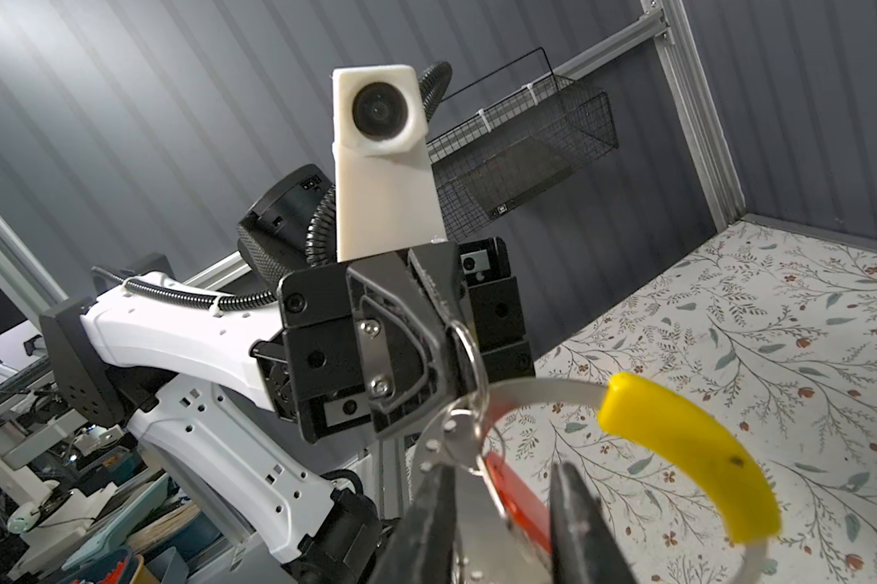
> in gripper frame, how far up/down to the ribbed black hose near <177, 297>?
down: 118 mm
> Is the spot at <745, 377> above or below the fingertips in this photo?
above
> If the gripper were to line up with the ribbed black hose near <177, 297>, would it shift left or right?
left
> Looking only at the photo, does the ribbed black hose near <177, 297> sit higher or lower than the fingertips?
higher
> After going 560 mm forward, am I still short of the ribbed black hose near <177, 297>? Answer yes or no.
no
